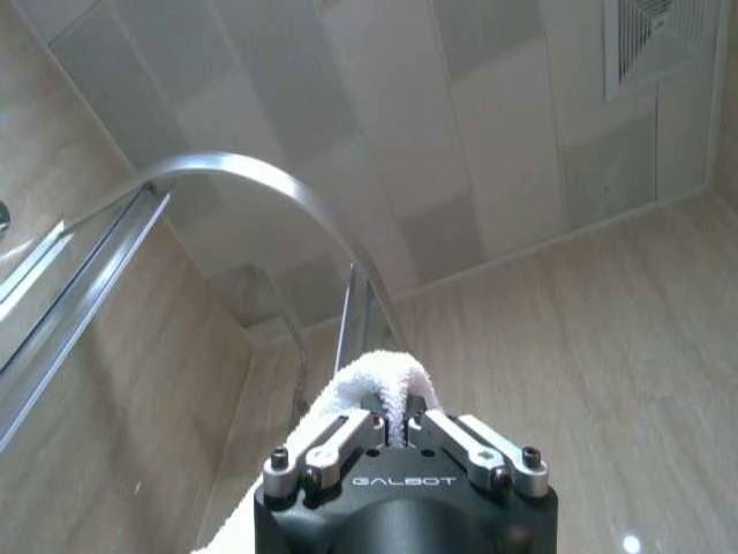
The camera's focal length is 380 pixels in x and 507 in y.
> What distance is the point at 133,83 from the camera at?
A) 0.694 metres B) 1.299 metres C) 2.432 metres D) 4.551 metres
B)
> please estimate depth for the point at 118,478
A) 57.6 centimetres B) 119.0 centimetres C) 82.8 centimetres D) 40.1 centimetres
B)
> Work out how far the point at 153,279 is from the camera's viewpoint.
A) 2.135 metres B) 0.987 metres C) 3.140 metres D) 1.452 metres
D)
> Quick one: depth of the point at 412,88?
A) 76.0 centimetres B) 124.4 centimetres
B)
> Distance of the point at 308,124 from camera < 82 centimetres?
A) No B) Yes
A)
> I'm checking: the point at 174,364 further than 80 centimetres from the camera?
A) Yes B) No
A)
